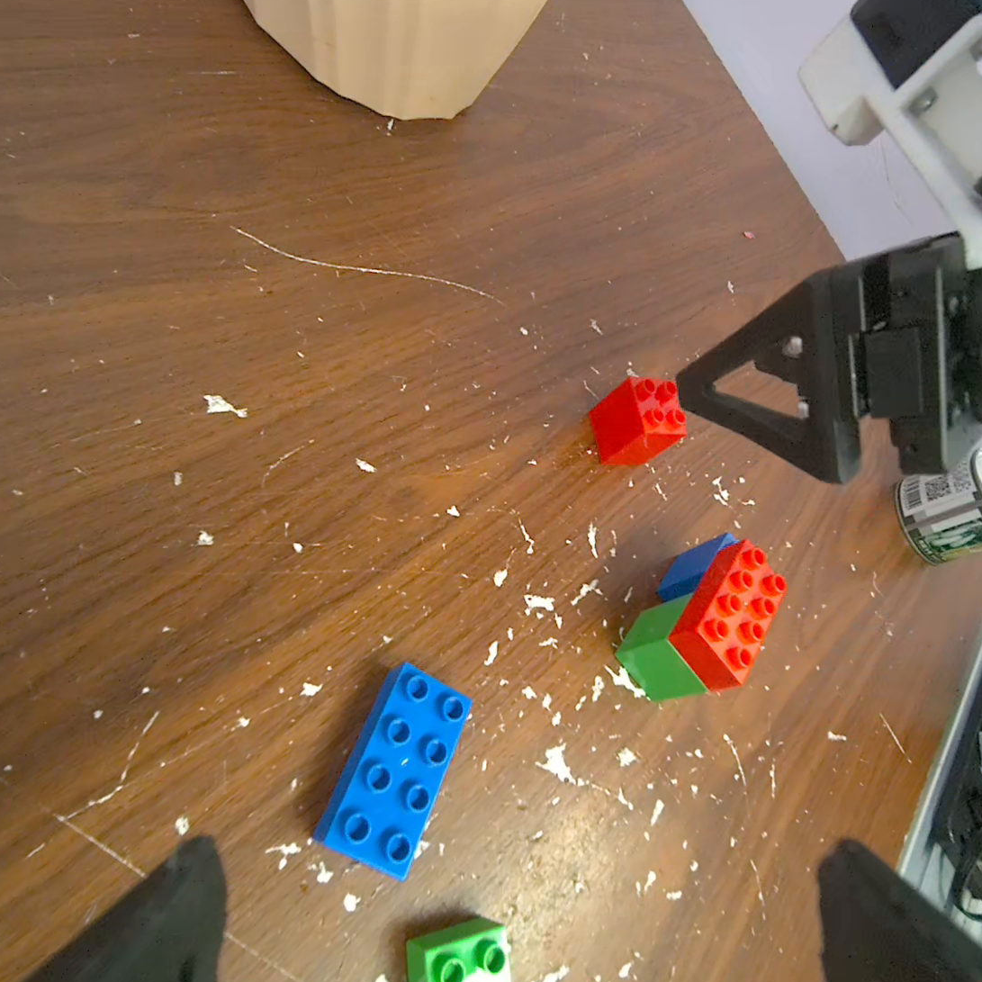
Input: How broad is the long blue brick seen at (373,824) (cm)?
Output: 3.4 cm.
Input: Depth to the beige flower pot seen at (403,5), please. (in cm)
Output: 28.3 cm.
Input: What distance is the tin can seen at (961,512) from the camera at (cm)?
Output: 45.9 cm.
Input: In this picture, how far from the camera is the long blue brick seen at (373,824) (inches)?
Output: 8.2 in.
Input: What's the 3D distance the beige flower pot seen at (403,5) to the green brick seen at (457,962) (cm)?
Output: 37.1 cm.
